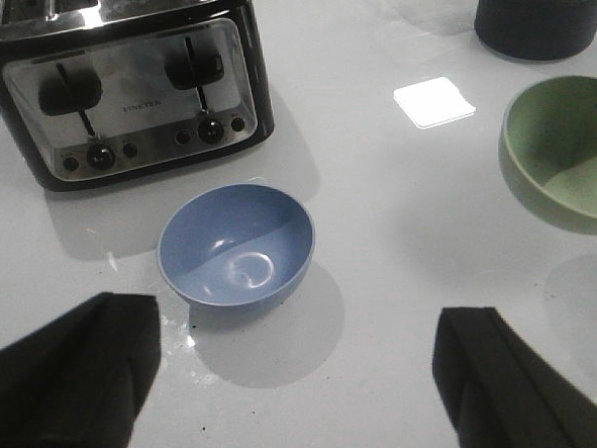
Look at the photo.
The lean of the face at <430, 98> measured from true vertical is 90 degrees.
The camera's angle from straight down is 41 degrees.
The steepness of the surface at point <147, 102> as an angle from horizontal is 90 degrees.
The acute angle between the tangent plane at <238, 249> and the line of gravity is 80 degrees.
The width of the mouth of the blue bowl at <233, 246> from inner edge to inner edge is 5 inches.
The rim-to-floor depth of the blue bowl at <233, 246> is 2 inches.
